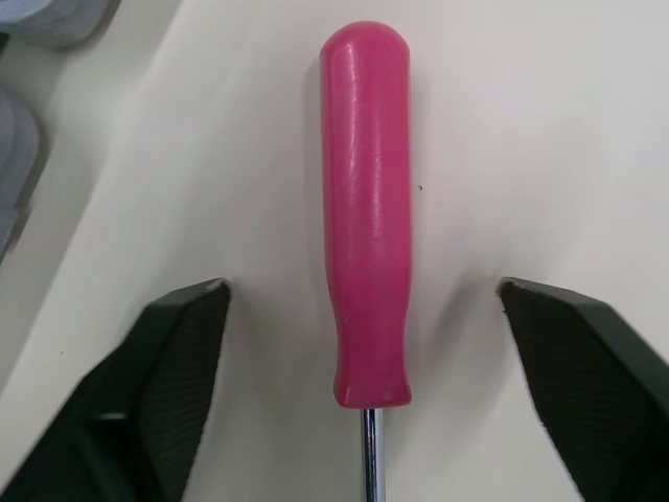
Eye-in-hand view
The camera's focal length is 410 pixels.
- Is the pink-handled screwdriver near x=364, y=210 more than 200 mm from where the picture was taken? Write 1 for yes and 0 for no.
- 0
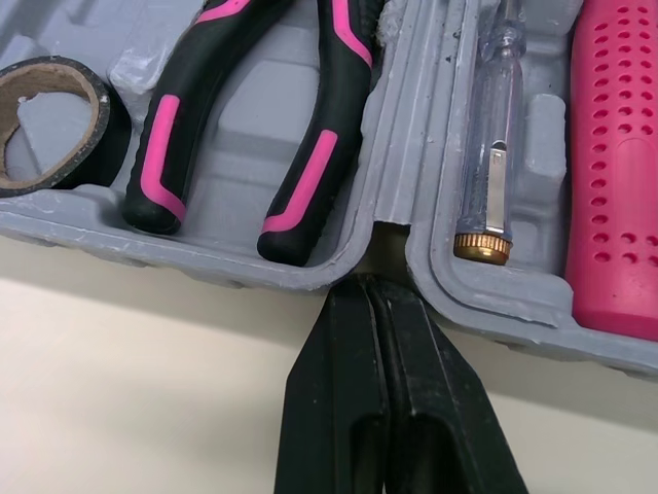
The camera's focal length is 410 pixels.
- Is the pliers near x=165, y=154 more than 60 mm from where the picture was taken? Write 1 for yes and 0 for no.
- 1
